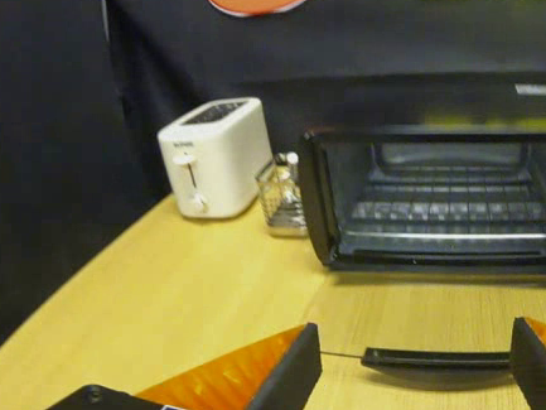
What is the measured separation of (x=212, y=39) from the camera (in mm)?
757

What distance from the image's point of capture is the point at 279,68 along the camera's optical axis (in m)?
0.735

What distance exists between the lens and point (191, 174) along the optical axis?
59.1 centimetres

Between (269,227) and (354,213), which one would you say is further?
(269,227)

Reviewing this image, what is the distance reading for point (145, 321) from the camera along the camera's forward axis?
0.448 metres

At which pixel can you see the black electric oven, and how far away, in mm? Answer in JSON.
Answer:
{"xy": [462, 197], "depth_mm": 471}

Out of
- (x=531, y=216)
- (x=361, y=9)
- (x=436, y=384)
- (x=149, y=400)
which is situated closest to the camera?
(x=149, y=400)

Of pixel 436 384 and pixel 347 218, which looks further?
pixel 347 218

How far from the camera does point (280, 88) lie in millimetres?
751

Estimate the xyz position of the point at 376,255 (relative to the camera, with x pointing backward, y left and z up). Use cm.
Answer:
(-42.8, -11.0, -6.4)

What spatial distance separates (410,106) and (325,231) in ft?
0.600

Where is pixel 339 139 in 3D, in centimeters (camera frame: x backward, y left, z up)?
(-36.4, -6.1, 6.8)

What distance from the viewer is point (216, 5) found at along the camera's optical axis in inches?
28.50

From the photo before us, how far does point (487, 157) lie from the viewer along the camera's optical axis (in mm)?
519

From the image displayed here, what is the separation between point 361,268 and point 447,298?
0.102 metres

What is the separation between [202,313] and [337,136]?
10.55 inches

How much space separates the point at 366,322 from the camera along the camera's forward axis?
38.4 cm

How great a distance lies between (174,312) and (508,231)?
1.300 feet
